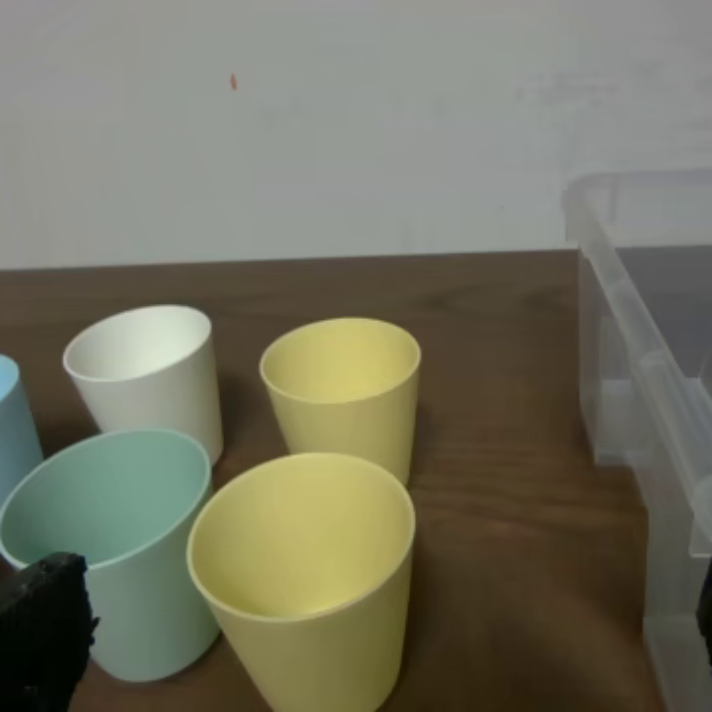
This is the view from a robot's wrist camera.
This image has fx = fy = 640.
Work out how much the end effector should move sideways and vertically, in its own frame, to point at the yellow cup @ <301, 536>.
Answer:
left: 3.1 cm / down: 10.4 cm
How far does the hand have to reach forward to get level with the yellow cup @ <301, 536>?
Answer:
around 12.7 cm
